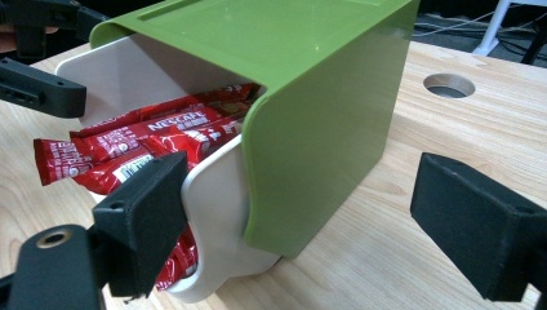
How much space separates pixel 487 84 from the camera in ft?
0.982

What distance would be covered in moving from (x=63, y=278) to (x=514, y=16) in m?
2.214

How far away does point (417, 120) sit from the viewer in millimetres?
270

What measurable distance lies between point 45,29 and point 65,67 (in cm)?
9.1

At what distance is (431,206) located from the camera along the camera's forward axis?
86mm

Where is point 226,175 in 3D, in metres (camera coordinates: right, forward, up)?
(-0.015, 0.092, -0.007)

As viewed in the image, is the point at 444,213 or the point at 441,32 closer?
the point at 444,213

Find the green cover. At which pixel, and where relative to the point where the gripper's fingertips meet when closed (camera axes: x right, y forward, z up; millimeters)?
(310, 123), offset (7, 9, 20)

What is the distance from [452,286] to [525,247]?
0.416 ft

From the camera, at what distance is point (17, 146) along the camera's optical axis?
1.014ft

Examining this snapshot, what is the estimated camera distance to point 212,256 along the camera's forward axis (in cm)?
12.2

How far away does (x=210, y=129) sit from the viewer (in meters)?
0.174

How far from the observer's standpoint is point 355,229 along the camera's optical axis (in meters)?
0.196

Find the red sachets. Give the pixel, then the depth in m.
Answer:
[160,132], 0.169 m

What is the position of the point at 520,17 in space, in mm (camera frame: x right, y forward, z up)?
(1370, 1547, 759)

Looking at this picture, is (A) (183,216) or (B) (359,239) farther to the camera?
(B) (359,239)

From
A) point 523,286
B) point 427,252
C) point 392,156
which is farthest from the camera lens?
point 392,156

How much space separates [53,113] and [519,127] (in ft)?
1.176

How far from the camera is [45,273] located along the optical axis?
4.9 centimetres
